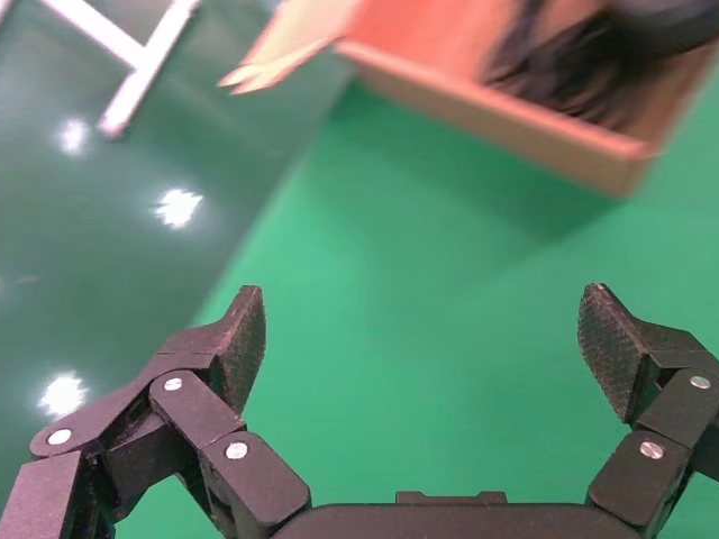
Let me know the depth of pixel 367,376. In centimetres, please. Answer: Looks like 28.2 centimetres.
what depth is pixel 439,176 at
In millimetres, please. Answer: About 286 millimetres from the camera.
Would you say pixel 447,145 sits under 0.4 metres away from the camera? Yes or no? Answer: Yes.
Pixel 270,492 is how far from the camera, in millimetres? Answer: Maybe 78 millimetres.
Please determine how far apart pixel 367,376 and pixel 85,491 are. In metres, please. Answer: Somewhere around 0.202 metres.
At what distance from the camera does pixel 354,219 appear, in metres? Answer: The camera is 0.309 metres from pixel 354,219.
